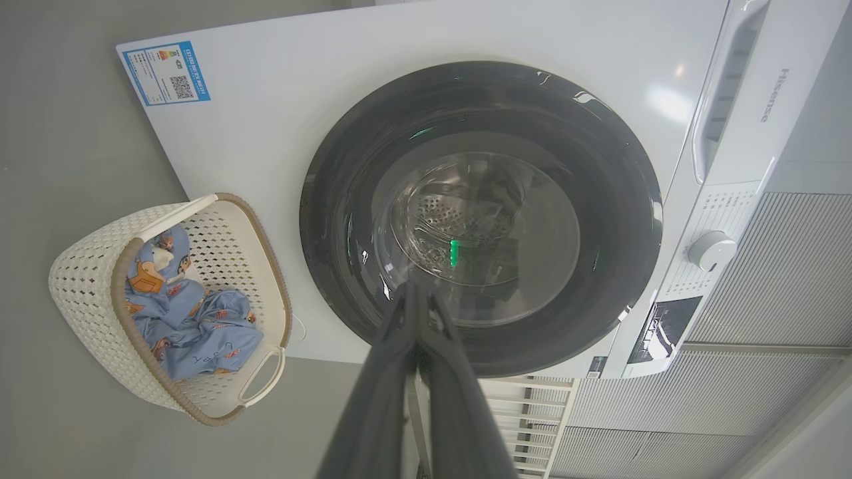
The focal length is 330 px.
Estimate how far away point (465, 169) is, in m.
0.430
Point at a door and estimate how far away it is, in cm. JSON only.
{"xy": [479, 219], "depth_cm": 48.1}
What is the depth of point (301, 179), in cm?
43.9
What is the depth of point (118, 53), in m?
0.385
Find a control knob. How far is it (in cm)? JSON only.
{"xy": [711, 249], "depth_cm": 39.5}
